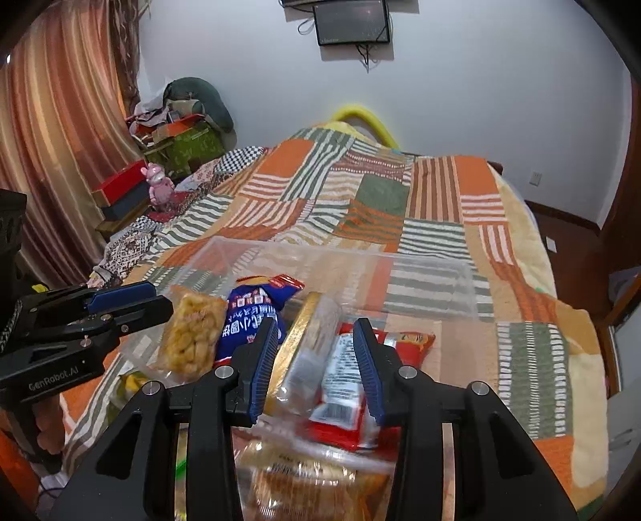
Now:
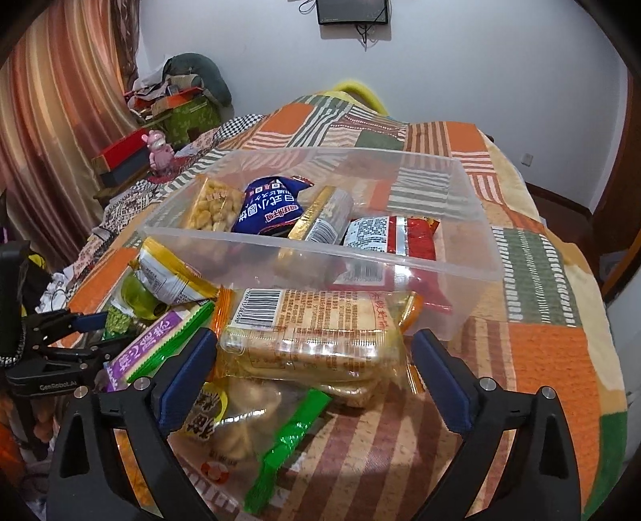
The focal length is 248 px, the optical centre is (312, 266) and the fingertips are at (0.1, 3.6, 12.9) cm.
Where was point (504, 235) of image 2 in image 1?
[509, 334]
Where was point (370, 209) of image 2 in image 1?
[365, 309]
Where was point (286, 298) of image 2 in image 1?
[259, 478]
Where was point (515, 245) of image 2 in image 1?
[520, 346]
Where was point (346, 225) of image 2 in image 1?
[333, 343]
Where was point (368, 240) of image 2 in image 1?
[346, 378]
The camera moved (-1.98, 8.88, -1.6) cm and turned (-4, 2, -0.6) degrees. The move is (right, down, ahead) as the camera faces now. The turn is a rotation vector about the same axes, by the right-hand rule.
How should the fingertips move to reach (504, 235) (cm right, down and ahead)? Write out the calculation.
Same point in image 1: (509, 334)
Lens distortion: too large to triangulate
Depth by eye ≈ 20.8 cm
Right of the camera ≈ 20.7 cm
Down from the camera ≈ -3.3 cm
Offset = (right, down, depth) − fingertips = (20.7, -3.3, 20.8) − (0.1, 3.6, 12.9) = (20.6, -6.9, 7.9) cm
Would closing now pinch that exact spot? no
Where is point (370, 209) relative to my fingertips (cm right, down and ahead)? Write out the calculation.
Same point in image 1: (365, 309)
Lens distortion: small
Without the rotation = (365, 309) rotated by (4, -2, 0.6) degrees = (355, 292)
Disparity in y = 292 − 209 = 83 px
Pixels from centre = 292 − 266 = 26 px
Depth = (focal length × move down − pixels from centre × move ahead) / disparity = (248 × 8.88 − 26 × (-1.6)) / 83 = (2202.24 − (-41.6)) / 83 = 2243.84 / 83 = 27.0 cm
Right of the camera ≈ 6.5 cm
Down from the camera ≈ -6.4 cm
Offset = (right, down, depth) − fingertips = (6.5, -6.4, 27.0) − (0.1, 3.6, 12.9) = (6.4, -10.0, 14.1) cm
Would closing now pinch that exact spot? no
